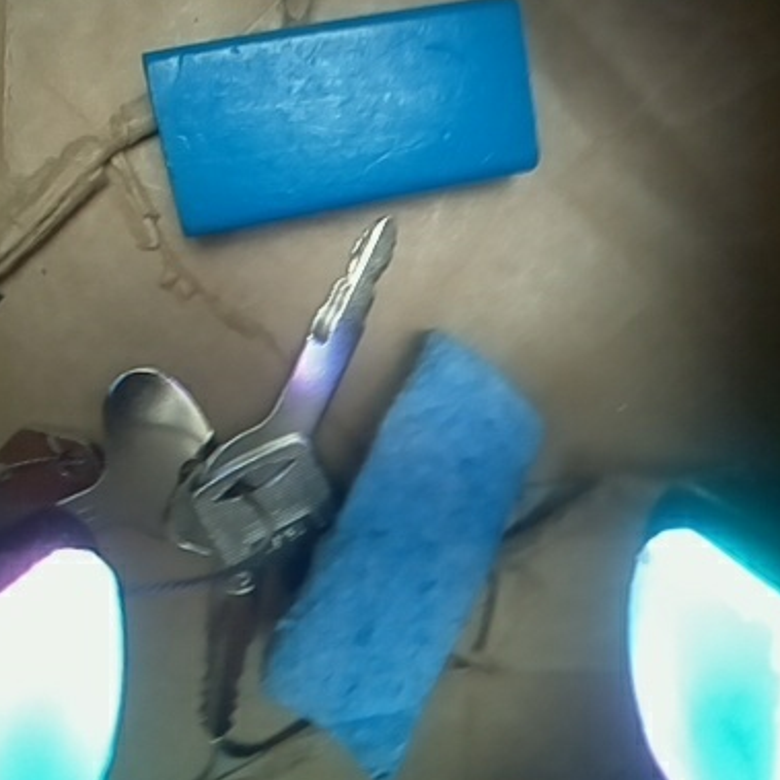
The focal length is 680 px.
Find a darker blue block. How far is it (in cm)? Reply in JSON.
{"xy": [342, 116], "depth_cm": 10.9}
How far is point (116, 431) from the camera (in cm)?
12.5
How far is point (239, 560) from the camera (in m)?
0.127
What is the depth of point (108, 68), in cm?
11.9
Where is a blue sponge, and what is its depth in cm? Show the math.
Location: (402, 579)
Edge pixels: (324, 726), (495, 368)
Size in the image = √((495 - 324)² + (726 - 368)²) = 397 px
True size ≈ 6.4 cm
Depth = focal length · true size / size in the image = 680 · 6.4 / 397 = 11.0 cm
